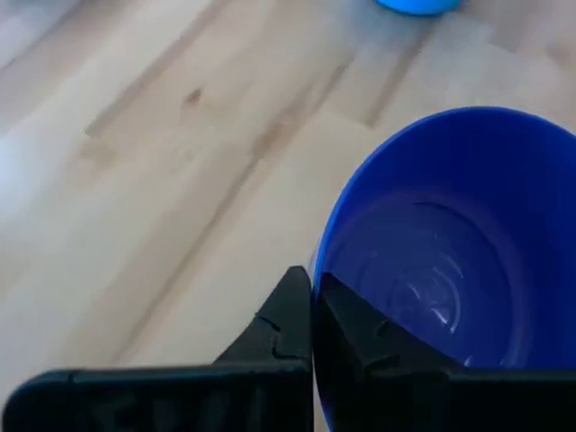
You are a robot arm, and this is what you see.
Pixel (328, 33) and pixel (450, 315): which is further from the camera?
pixel (328, 33)
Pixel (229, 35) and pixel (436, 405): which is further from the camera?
pixel (229, 35)
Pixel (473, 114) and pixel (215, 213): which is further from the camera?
pixel (215, 213)
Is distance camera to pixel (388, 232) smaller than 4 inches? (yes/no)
no
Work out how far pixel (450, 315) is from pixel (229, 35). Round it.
11 inches
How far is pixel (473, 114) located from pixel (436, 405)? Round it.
4 inches
